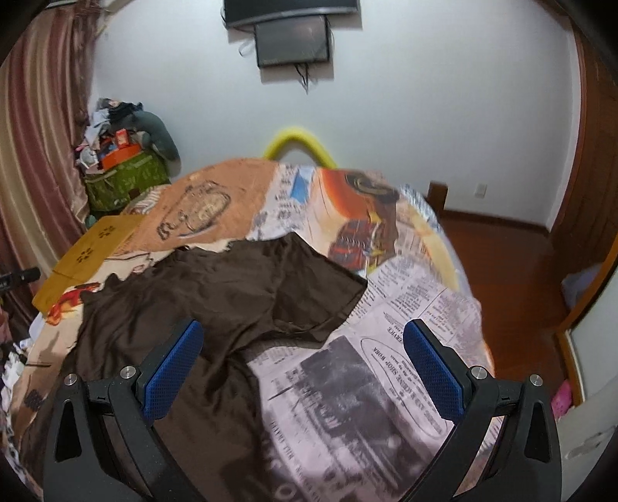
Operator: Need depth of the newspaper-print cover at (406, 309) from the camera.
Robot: 244 millimetres
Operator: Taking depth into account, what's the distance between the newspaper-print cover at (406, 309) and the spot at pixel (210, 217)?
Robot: 486 millimetres
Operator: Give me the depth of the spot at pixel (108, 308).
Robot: 281 millimetres
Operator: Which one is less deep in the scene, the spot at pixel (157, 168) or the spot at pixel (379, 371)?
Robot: the spot at pixel (379, 371)
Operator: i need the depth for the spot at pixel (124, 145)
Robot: 1094 millimetres
